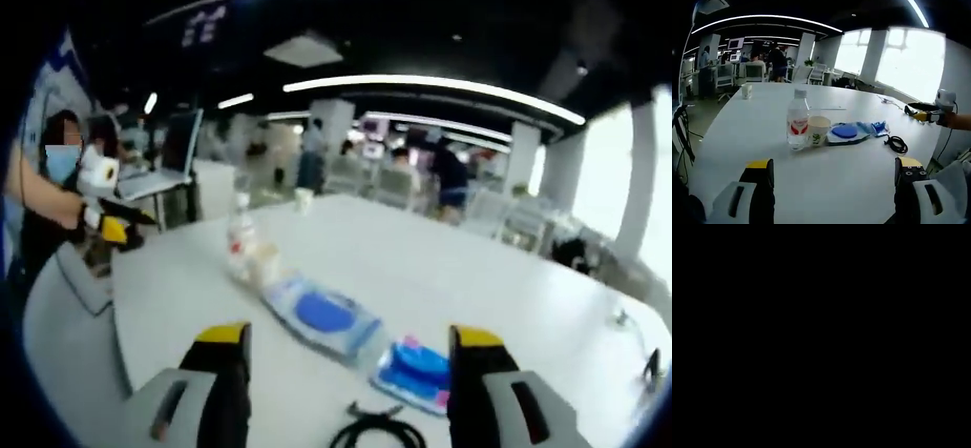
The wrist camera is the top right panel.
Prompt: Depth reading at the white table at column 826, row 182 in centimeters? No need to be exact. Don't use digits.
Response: twenty-three centimetres

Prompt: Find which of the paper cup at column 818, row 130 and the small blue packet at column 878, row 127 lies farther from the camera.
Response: the small blue packet

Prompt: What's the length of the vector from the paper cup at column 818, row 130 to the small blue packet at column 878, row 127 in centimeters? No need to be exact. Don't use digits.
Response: thirty-four centimetres

